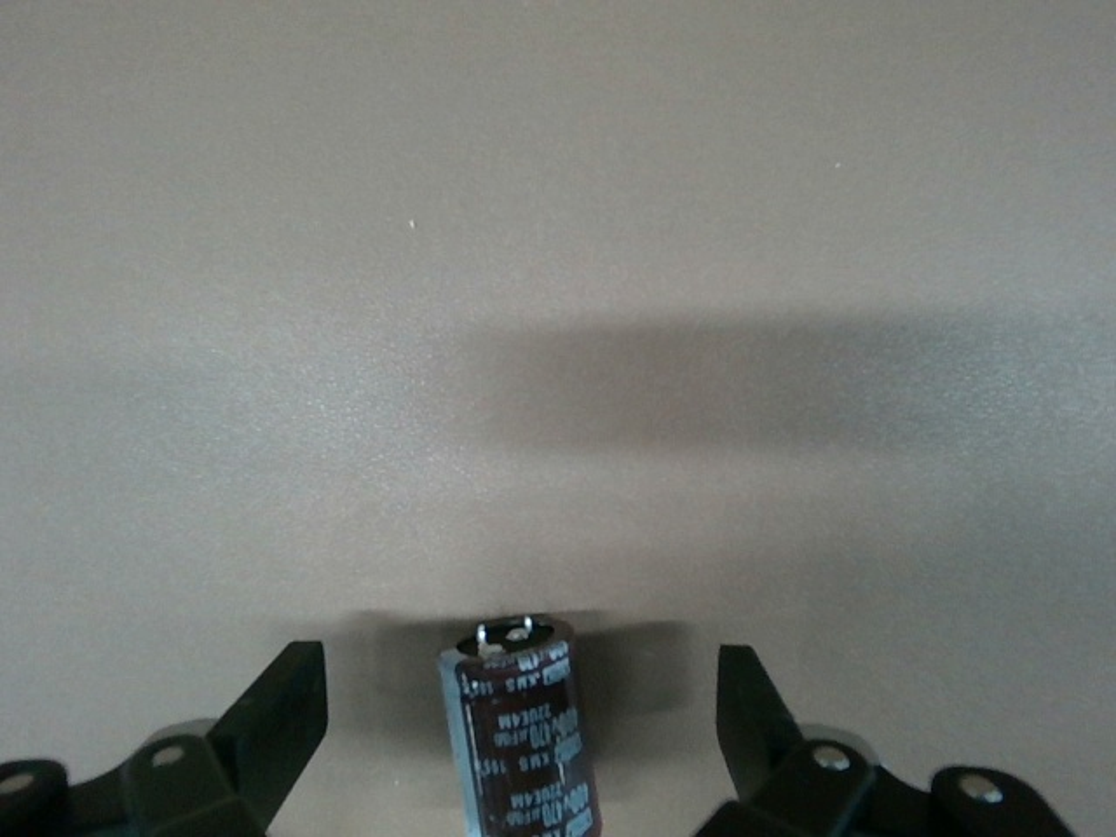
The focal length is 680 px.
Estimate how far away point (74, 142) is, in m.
0.163
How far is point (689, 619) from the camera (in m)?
0.159
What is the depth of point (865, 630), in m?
0.156
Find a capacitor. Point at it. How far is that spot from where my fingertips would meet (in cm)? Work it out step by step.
Where the fingertips would meet: at (521, 681), depth ≈ 16.4 cm
Capacitor: at (510, 687), depth ≈ 13.3 cm
Ahead = object depth - fingertip depth = 13.3 - 16.4 = -3.1 cm
Right of the fingertips ≈ 0.0 cm
Down from the fingertips ≈ -1.0 cm
Distance = √(ahead² + right² + down²) = √((-3.1)² + 0.0² + (-1.0)²) = 3.3 cm
